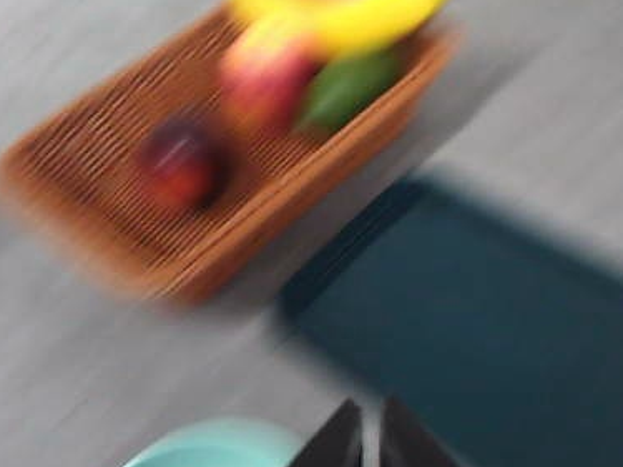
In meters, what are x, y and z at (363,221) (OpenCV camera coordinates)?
(0.036, -0.008, 0.517)

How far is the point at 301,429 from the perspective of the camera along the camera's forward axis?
0.421 m

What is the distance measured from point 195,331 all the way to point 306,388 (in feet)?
0.282

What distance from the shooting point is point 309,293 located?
0.482 metres

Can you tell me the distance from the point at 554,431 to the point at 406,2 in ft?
0.993

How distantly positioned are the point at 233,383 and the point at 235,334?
3.5 cm

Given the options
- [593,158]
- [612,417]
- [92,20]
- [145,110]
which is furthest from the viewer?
[92,20]

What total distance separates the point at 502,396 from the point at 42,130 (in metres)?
0.359

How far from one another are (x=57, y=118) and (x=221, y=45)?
0.464 feet

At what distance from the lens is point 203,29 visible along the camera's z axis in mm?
591

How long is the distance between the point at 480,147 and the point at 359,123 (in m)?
0.110

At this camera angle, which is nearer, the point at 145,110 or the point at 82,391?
the point at 82,391

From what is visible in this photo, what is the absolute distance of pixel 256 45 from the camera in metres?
0.538

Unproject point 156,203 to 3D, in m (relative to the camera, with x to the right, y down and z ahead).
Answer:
(-0.111, -0.022, 0.552)

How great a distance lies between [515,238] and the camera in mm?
486

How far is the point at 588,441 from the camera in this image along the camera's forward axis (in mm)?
384

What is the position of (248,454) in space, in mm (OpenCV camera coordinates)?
(-30, 108, 366)

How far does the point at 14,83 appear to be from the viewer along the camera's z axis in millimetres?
701

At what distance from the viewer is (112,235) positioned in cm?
53.7

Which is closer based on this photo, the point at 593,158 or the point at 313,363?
the point at 313,363

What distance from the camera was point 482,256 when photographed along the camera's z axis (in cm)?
48.1

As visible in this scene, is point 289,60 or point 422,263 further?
point 289,60

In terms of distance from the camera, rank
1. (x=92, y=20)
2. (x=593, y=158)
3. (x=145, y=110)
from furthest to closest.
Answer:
1. (x=92, y=20)
2. (x=145, y=110)
3. (x=593, y=158)
